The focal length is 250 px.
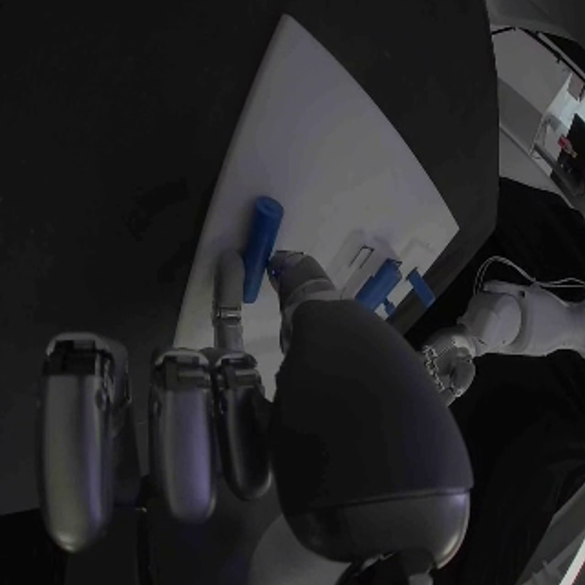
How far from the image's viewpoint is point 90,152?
0.063m

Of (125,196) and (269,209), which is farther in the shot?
(269,209)

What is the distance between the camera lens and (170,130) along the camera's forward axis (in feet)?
0.251

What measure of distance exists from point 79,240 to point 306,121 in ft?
0.351

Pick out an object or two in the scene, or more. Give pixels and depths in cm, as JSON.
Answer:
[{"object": "white board", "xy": [335, 141], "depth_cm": 11.7}]

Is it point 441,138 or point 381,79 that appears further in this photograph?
point 441,138

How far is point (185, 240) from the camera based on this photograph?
0.114 metres

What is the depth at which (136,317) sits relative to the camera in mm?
124

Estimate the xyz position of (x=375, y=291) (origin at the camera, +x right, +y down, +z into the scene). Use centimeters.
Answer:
(7.4, -0.1, 21.2)

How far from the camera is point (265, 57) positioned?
7.4cm

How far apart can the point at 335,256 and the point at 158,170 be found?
0.129 meters

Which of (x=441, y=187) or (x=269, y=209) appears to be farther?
(x=441, y=187)

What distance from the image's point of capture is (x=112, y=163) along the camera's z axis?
71 mm

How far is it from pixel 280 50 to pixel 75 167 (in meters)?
0.080

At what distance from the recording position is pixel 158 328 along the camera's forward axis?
0.139 m

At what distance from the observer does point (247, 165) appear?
0.100 metres

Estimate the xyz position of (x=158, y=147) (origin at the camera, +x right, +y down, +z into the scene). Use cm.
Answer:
(-4.8, -4.4, 7.8)
